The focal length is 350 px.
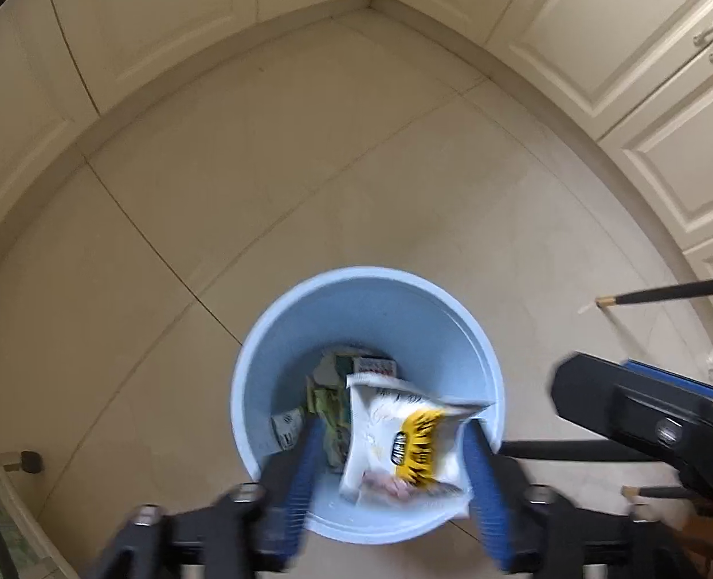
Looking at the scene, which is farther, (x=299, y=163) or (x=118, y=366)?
(x=299, y=163)

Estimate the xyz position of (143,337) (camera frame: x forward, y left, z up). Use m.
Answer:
(0.581, 0.391, -0.074)

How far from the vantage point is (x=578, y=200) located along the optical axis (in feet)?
2.68

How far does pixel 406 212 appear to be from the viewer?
2.361 ft

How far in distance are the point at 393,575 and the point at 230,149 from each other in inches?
36.17

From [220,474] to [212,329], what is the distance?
253 millimetres

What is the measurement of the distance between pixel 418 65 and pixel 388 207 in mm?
509

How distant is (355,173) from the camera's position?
72.8 centimetres

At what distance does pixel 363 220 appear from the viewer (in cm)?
69.9

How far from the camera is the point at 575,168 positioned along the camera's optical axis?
0.85m

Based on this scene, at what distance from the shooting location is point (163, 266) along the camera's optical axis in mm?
618

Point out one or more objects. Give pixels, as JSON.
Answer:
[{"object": "light blue bin", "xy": [390, 306]}]

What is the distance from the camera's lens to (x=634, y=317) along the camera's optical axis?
75.0 centimetres

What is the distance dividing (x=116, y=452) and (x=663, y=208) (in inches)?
60.41

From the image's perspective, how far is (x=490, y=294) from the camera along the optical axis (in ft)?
2.27

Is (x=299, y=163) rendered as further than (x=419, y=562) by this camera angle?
Yes

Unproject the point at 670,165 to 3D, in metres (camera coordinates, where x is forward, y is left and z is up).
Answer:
(0.715, -0.883, 0.404)

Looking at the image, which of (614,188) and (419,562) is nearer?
(419,562)
